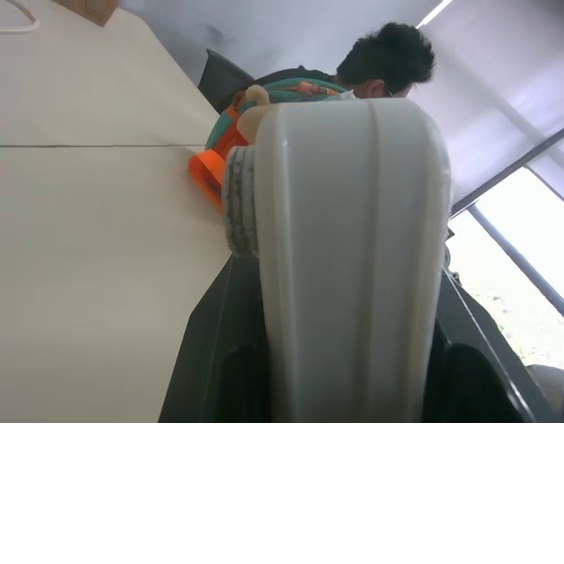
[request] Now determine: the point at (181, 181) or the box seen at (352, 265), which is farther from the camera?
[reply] The point at (181, 181).
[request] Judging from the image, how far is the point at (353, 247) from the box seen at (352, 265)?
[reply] ~0.3 centimeters.
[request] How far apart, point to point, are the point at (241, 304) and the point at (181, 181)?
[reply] ~36.3 centimeters.
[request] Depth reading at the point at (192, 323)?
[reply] ~6.3 centimeters.
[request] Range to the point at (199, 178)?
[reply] ~43.0 centimeters.
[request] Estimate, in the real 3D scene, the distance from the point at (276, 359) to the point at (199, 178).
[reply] ~38.9 centimeters.
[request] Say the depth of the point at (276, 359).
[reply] ~6.1 centimeters.
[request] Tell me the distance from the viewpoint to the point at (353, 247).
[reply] ~5.9 centimeters.
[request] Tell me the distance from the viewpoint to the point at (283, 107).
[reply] ~6.2 centimeters.
